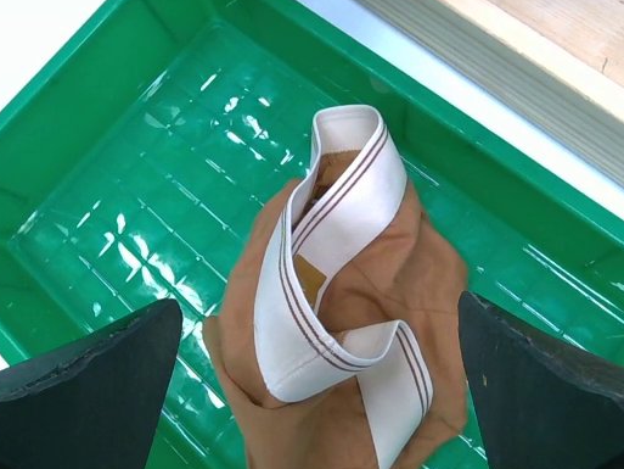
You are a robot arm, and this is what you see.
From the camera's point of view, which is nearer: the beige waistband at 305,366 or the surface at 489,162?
It's the beige waistband at 305,366.

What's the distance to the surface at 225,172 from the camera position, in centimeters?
I'd estimate 31.8 cm.

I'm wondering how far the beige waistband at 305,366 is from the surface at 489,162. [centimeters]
About 13.5 cm.

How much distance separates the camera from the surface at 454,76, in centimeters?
The camera is 30.7 cm from the surface at 454,76.

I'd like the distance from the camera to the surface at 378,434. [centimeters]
22.6 cm or so.

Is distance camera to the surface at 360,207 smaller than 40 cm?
Yes

